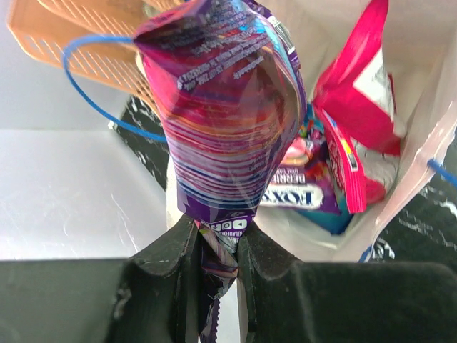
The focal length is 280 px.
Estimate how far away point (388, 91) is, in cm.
24.0
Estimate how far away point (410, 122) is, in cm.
35.1
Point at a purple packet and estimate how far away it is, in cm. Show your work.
Location: (300, 185)
Edges: (300, 209), (308, 139)
Span in the image = √((308 − 300)² + (209 − 139)²) = 70 px
Real span ≈ 10.1 cm
Depth = focal length × real span / span in the image = 280 × 10.1 / 70 = 40.4 cm
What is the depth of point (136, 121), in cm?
70.1
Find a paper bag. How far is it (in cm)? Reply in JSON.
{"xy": [419, 43], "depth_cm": 29.7}
